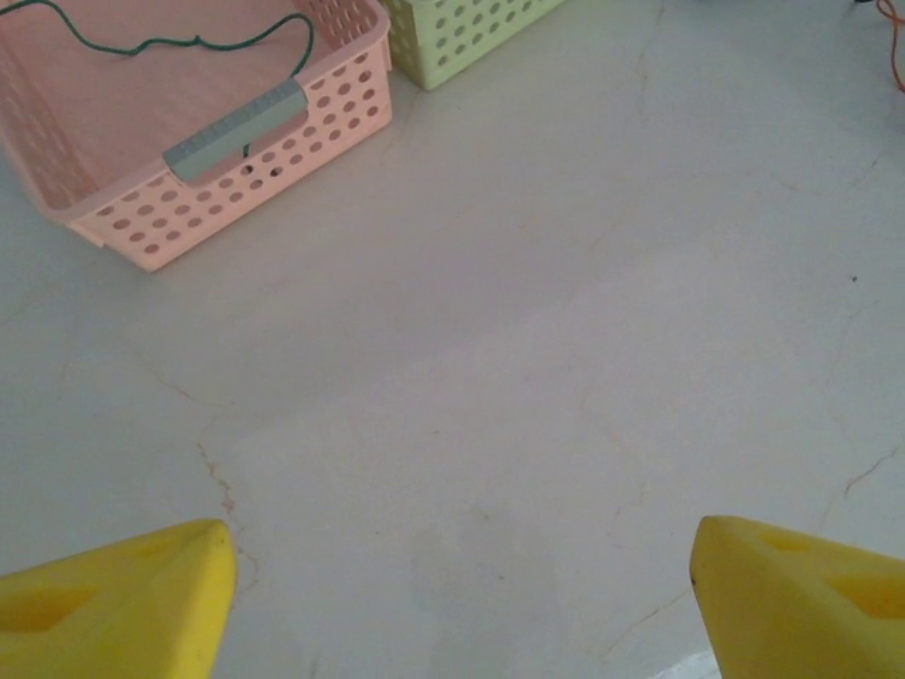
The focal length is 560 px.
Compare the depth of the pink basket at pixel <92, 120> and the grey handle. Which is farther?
The pink basket.
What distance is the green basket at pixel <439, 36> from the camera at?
34.3 cm.
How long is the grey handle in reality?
7.8 cm.
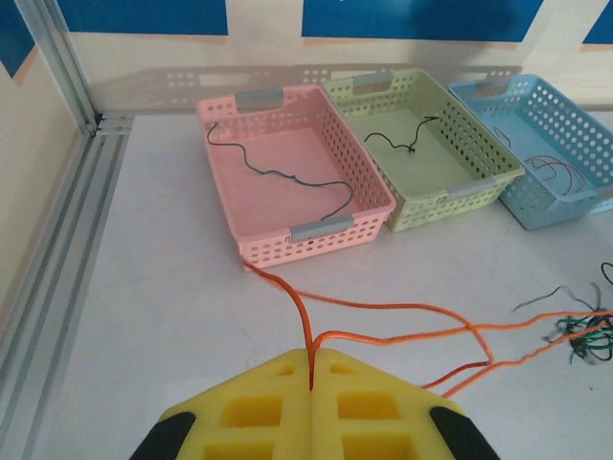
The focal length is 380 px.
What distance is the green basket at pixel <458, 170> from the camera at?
64.2 cm.
